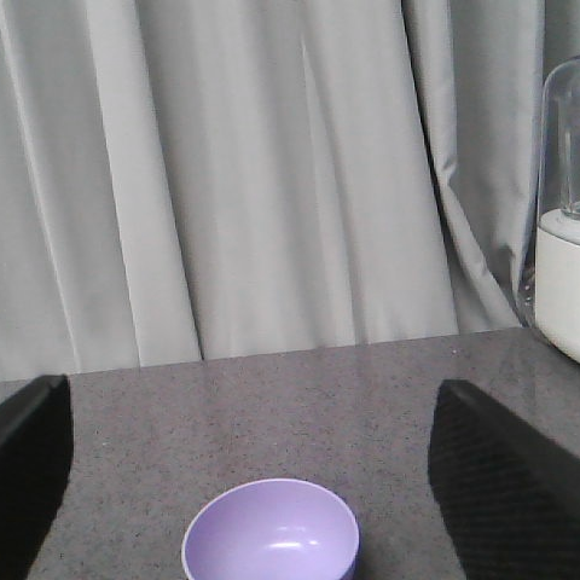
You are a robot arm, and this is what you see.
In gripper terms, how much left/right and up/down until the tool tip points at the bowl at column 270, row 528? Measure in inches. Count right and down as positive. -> +0.6, +12.4
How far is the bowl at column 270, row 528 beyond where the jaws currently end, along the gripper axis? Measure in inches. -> 11.6
